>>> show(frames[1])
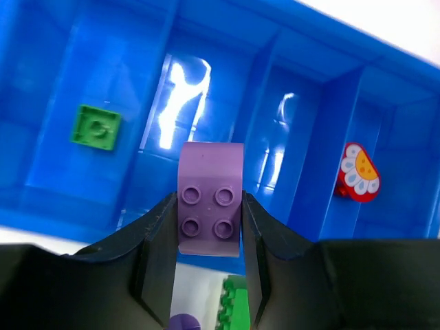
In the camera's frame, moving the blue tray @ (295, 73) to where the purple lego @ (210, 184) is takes 8.0 cm to the left, 10.1 cm down and 13.9 cm back.
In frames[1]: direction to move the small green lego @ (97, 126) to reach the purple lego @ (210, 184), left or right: right
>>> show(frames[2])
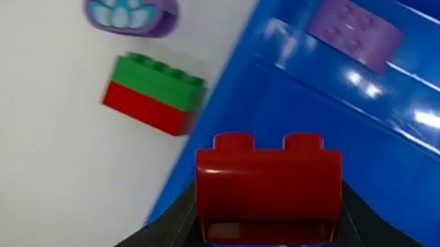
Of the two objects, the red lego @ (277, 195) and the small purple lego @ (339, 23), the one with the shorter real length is the red lego.
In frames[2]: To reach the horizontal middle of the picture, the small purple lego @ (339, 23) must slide left.
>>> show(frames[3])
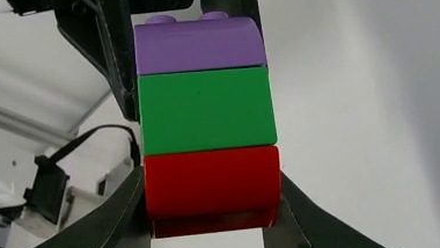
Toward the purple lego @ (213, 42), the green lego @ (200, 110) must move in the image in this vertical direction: up.
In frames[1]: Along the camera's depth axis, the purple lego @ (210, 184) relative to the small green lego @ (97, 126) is closer.
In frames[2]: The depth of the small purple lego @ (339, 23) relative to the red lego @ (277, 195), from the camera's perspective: farther.
